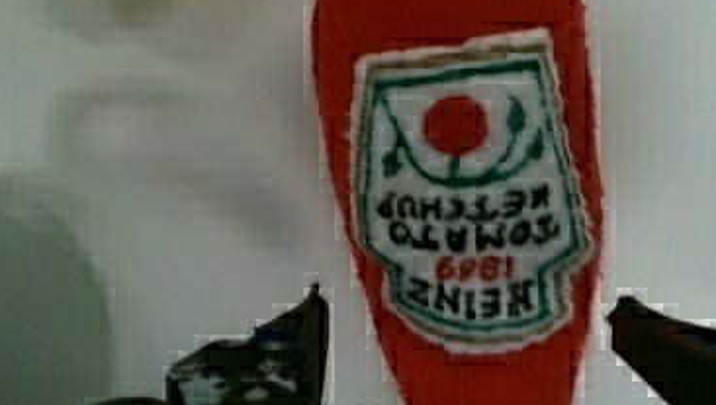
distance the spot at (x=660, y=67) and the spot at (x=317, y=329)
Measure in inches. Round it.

about 5 inches

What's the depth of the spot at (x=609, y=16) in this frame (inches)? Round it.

about 7 inches

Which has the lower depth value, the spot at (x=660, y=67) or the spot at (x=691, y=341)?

the spot at (x=691, y=341)

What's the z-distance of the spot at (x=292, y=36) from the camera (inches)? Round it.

about 8 inches

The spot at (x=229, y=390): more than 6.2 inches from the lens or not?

no

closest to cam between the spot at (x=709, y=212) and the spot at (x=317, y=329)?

the spot at (x=317, y=329)

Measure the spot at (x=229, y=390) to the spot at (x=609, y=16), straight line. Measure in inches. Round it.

about 6 inches

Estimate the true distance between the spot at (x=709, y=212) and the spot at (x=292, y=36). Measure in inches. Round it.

about 6 inches

